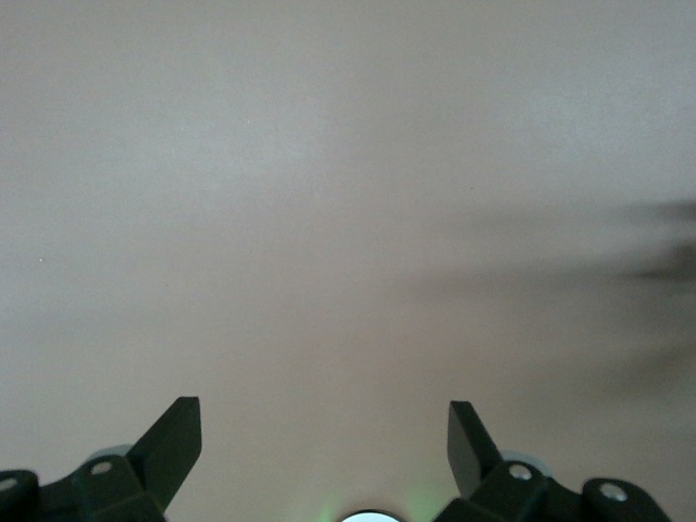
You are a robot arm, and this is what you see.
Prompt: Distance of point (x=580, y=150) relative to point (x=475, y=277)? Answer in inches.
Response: 9 in

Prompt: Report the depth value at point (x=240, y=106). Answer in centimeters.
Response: 57 cm

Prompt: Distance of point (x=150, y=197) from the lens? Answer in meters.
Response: 0.60 m

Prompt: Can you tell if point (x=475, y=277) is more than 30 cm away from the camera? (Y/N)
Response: Y

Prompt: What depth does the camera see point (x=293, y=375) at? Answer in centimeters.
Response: 65 cm

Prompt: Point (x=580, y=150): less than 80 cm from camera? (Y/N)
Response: Y

